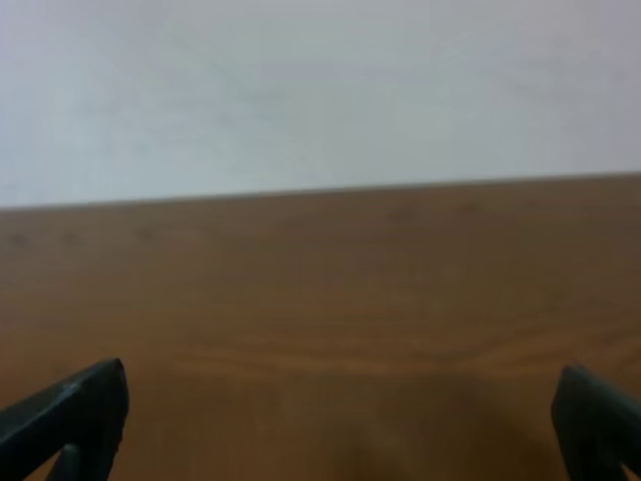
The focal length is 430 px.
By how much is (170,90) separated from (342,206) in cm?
28.1

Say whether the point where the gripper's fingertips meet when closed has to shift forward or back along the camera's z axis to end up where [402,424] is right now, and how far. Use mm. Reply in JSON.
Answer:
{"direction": "forward", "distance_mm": 185}

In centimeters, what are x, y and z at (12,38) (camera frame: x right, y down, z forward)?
(-40.5, -26.7, 58.5)

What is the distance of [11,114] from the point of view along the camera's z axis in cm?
64.1

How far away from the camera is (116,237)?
577mm

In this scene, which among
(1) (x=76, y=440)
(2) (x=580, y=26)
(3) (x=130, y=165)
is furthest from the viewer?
(3) (x=130, y=165)

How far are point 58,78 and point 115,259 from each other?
28.1 centimetres

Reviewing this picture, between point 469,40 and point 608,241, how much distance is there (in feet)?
0.922

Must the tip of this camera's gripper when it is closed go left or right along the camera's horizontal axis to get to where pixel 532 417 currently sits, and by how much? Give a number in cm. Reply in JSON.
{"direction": "right", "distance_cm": 13.2}

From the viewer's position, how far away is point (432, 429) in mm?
274

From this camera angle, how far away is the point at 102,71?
1.939ft

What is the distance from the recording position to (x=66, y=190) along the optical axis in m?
0.693

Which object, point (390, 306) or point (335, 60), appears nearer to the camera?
point (390, 306)

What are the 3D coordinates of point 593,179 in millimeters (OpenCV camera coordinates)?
(366, -81, 559)

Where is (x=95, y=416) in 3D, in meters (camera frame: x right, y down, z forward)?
(-0.044, 0.034, 0.086)

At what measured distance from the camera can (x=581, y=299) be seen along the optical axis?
0.361 m

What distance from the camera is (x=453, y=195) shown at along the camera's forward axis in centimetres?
56.6

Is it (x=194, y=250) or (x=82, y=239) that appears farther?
(x=82, y=239)

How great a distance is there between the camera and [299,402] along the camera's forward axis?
0.307 meters

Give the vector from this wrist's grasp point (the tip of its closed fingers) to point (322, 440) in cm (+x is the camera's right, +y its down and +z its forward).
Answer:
(-0.3, 9.4, 18.4)

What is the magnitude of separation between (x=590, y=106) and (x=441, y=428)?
469 mm

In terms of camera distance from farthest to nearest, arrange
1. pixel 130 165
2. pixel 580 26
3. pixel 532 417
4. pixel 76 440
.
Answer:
pixel 130 165, pixel 580 26, pixel 532 417, pixel 76 440

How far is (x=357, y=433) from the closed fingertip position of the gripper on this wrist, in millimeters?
206

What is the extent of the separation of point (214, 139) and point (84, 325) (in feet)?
1.011

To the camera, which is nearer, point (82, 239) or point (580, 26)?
point (580, 26)

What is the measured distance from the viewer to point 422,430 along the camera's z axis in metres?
0.274

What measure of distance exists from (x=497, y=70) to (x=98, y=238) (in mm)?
555
